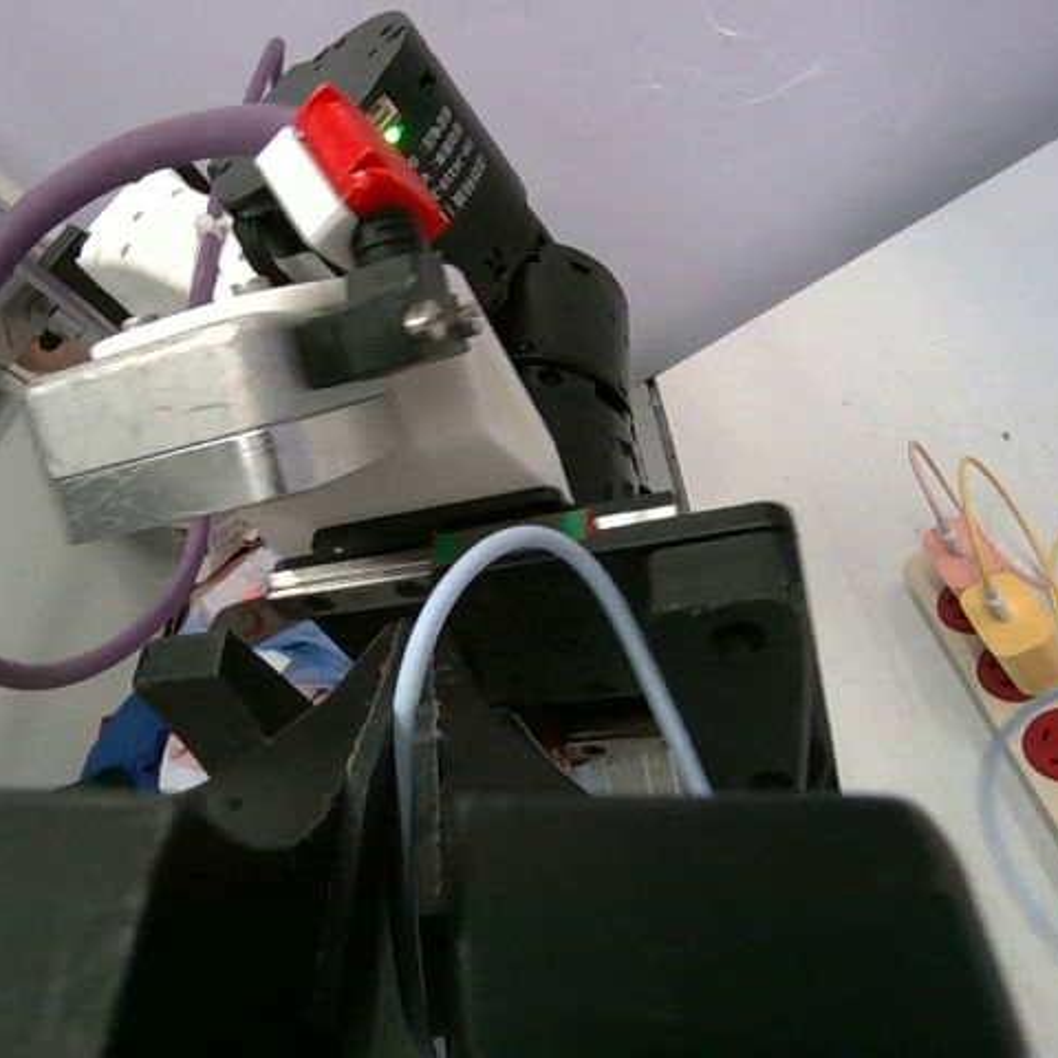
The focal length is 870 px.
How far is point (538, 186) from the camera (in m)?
0.72
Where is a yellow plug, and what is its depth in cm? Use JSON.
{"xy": [1034, 655], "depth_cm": 38.7}
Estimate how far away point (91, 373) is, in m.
0.12
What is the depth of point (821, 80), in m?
0.66
